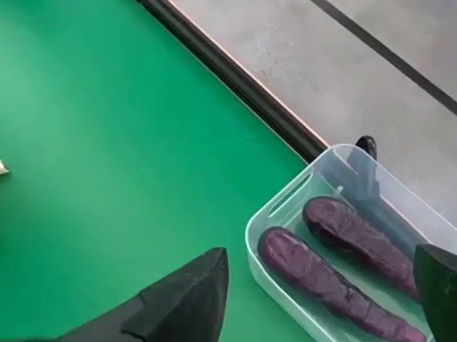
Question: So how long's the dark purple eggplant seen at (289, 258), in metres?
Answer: 0.146 metres

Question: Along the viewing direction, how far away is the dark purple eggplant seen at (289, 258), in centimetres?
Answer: 31.3 centimetres

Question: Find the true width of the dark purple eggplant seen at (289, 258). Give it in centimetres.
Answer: 2.9 centimetres

